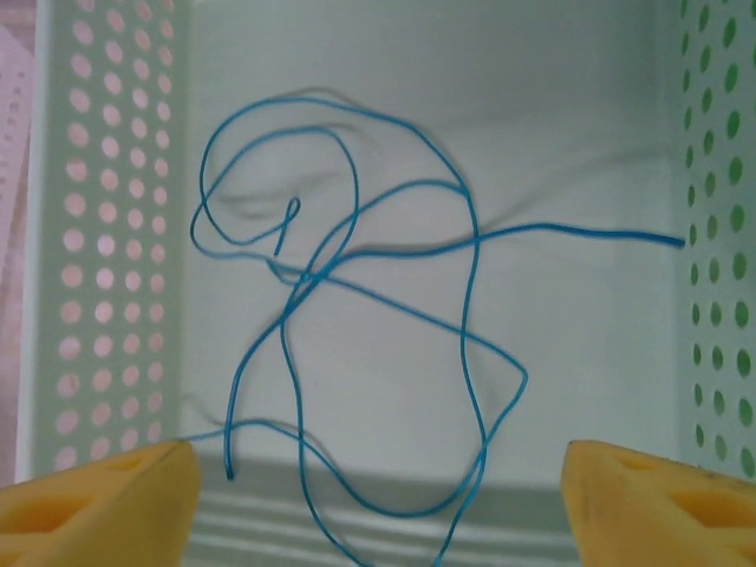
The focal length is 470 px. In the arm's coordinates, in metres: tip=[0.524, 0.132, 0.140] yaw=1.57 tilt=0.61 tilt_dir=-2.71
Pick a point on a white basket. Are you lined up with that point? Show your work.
White basket: at (560, 103)
Spot straight below the gripper: (455, 392)
Error right in the image ≈ 0.049 m
Error up in the image ≈ 0.127 m
Image right, in the arm's axes = (cos(yaw), sin(yaw)) = (cos(1.57), sin(1.57)) = (0.001, 1.000)
Image up, in the arm's axes = (-sin(yaw), cos(yaw)) = (-1.000, 0.001)
Move = error right · image right + error up · image up = 0.049 · (0.001, 1.000) + 0.127 · (-1.000, 0.001) = (-0.127, 0.049) m
New position = tip + move = (0.524, 0.132) + (-0.127, 0.049) = (0.397, 0.181) m
Length of the move = √((-0.127)² + 0.049²) = 0.136 m
Lined up (within 0.02 m)? 0.136 ≥ 0.02, so no
